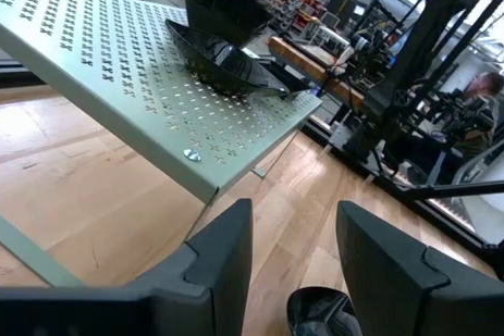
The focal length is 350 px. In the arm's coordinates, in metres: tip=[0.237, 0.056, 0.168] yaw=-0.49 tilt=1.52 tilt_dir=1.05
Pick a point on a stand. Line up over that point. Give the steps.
Stand: pixel (83, 46)
Where the gripper would land: below the image
Offset right in the image ≈ -0.132 m
Offset up in the image ≈ 0.144 m
Image right, in the arm's axes = (cos(yaw), sin(yaw)) = (cos(-0.49), sin(-0.49)) = (0.882, -0.471)
Image up, in the arm's axes = (-sin(yaw), cos(yaw)) = (0.471, 0.882)
Move = offset right * image right + offset up * image up = -0.132 * (0.882, -0.471) + 0.144 * (0.471, 0.882) = (-0.049, 0.189) m
Target = tip + move = (0.237, 0.056) + (-0.049, 0.189) = (0.188, 0.245) m
Length of the move = sqrt((-0.049)^2 + 0.189^2) = 0.195 m
Lined up before the move (within 0.02 m)? 0.195 >= 0.02, so no
